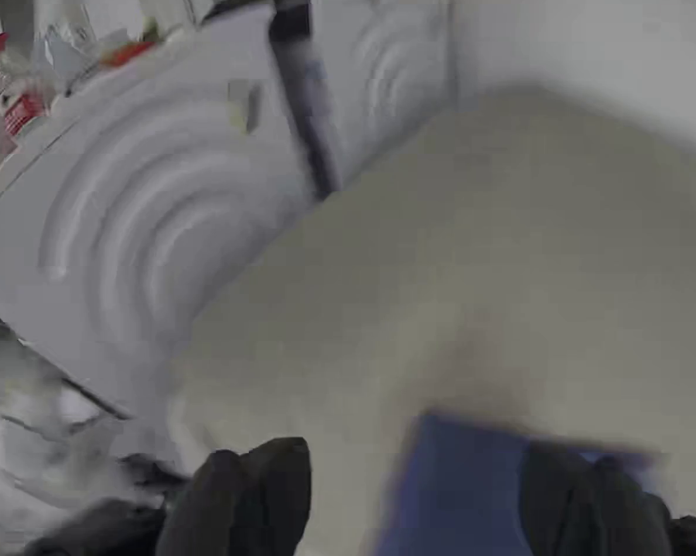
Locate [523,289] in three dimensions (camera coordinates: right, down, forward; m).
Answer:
(0.212, 0.011, 0.365)

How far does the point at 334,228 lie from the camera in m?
0.497

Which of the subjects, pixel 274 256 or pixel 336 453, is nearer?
pixel 336 453

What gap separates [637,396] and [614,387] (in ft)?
0.106

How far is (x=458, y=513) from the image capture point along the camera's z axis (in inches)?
8.16

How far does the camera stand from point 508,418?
0.273 m

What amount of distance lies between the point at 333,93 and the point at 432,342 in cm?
53.3

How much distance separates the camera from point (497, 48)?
849 millimetres

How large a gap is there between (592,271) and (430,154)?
0.371 meters

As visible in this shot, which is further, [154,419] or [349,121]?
[349,121]

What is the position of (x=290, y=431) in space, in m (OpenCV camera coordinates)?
(-0.064, 0.152, 0.312)

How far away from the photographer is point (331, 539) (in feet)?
0.764

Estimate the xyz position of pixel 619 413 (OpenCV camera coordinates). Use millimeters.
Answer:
(276, 140, 242)

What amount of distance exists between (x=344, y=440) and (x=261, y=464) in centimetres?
23.6

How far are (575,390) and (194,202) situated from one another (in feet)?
1.874

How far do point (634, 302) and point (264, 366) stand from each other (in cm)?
47.2

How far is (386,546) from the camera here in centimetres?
20.5

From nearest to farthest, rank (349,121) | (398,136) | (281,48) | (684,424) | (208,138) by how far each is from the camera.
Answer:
1. (684,424)
2. (208,138)
3. (281,48)
4. (349,121)
5. (398,136)

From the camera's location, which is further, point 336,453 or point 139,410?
point 139,410

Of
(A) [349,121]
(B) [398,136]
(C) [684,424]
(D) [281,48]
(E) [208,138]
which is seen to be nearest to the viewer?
(C) [684,424]

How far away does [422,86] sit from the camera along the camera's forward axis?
2.772ft

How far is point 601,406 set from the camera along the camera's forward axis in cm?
25.3

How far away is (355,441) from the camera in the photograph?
0.292 m
